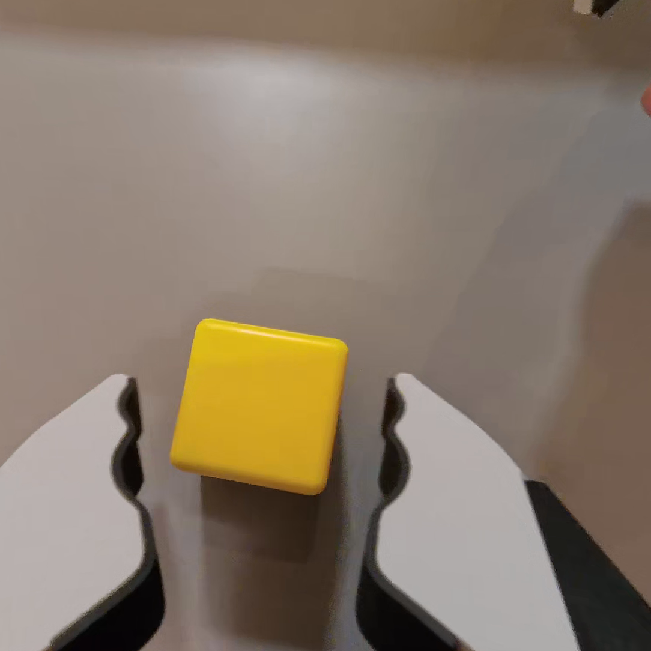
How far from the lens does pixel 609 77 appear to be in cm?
20.5

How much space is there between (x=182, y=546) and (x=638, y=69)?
0.232 meters

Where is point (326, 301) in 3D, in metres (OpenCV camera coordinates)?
(-0.001, -0.007, 0.176)

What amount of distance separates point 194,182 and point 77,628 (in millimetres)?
162

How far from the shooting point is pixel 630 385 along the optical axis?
0.172 metres

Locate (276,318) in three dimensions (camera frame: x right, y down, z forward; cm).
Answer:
(-1.9, -0.1, 17.4)

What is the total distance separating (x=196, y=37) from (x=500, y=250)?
141 millimetres

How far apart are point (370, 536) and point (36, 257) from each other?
0.541 ft

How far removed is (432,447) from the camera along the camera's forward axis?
9.8cm

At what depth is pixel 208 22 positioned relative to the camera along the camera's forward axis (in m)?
0.207

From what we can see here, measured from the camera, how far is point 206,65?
0.663ft

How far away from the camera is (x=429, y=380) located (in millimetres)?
170

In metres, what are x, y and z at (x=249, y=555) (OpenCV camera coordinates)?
(-0.026, 0.077, 0.149)

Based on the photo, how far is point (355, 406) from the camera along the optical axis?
0.166m

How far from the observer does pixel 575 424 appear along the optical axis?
0.549 ft

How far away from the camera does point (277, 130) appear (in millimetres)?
195
